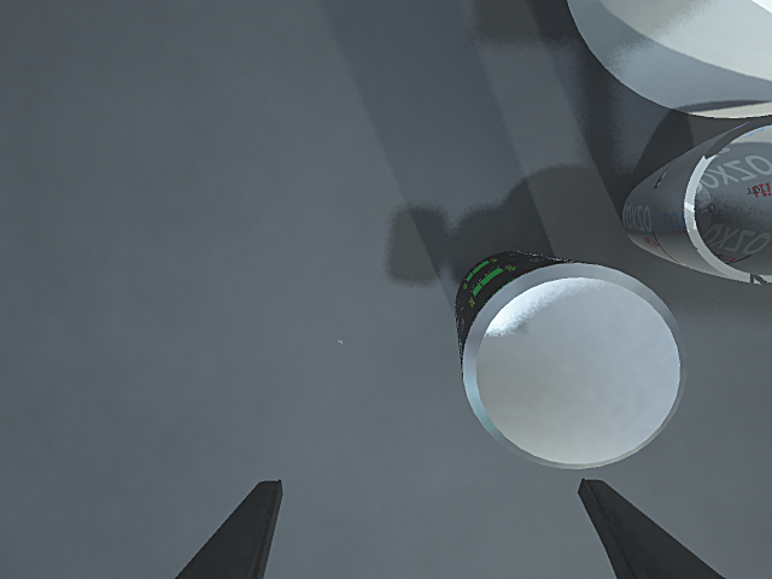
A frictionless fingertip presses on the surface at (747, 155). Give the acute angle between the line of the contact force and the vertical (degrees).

84°.

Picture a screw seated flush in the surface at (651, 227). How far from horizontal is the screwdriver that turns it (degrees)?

6°.

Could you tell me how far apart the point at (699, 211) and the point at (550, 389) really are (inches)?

6 inches.

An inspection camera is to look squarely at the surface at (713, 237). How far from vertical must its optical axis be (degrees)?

80°.

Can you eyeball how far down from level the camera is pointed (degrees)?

79°.

